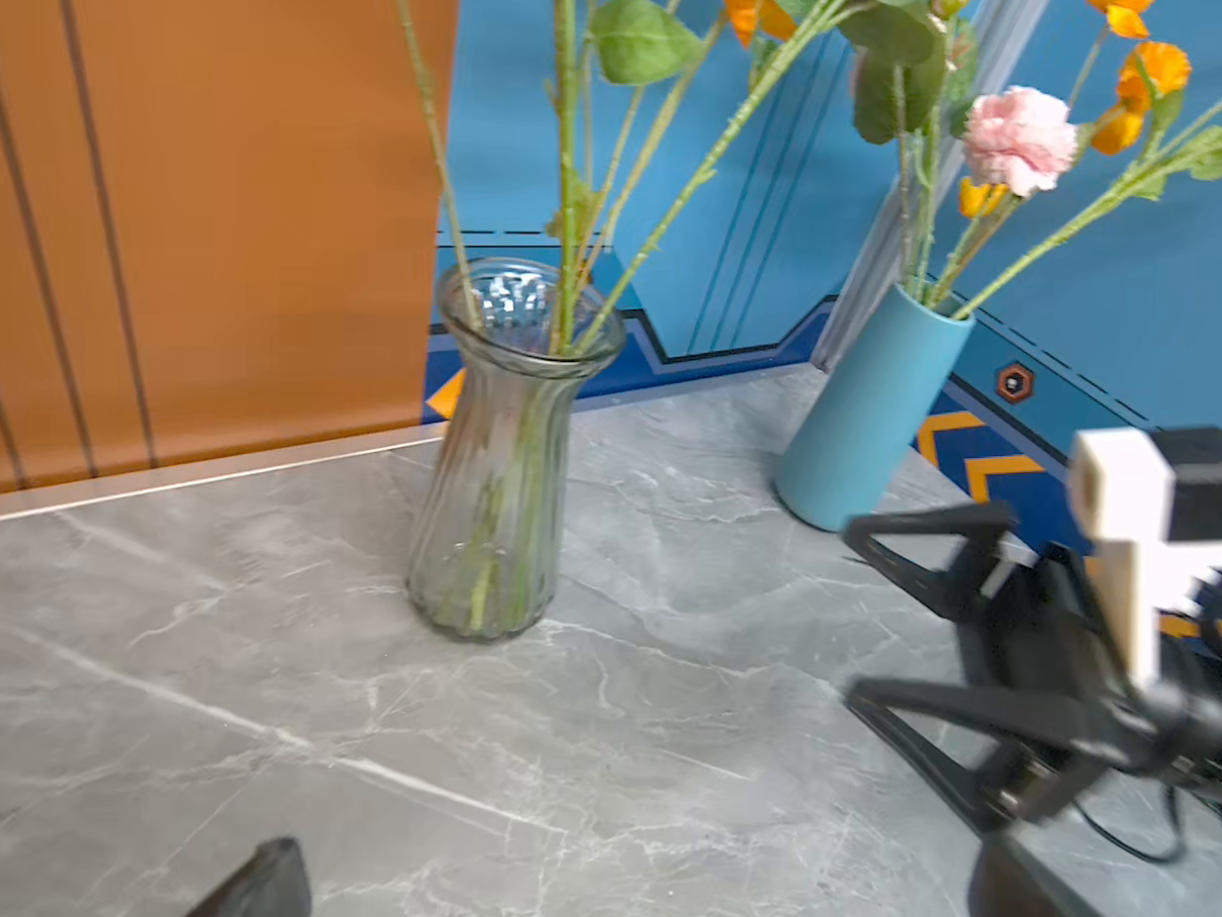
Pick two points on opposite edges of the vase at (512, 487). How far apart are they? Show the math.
Real size: about 22.6 cm
Endpoints: (498, 637), (535, 263)
Apparent size = sqrt((535 - 498)^2 + (637 - 263)^2) = 376 px
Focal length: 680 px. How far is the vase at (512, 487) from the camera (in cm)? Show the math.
Distance = focal length * real size / apparent size = 680 * 22.6 / 376 = 40.9 cm
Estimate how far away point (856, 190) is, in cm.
79.2
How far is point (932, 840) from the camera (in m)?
0.45
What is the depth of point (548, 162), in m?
0.54
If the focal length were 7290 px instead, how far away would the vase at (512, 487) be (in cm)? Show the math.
Distance = focal length * real size / apparent size = 7290 * 22.6 / 376 = 438.2 cm
